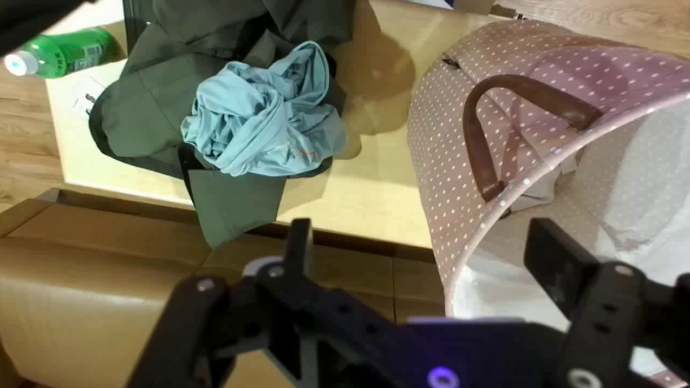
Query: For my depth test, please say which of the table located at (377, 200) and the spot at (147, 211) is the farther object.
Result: spot at (147, 211)
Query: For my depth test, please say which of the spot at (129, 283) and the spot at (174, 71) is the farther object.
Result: spot at (129, 283)
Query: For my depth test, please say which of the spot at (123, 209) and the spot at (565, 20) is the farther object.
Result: spot at (123, 209)
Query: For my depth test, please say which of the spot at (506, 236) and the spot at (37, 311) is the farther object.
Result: spot at (37, 311)
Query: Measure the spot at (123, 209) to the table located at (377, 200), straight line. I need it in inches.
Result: 43.1
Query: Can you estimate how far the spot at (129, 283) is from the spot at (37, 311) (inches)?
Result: 11.1
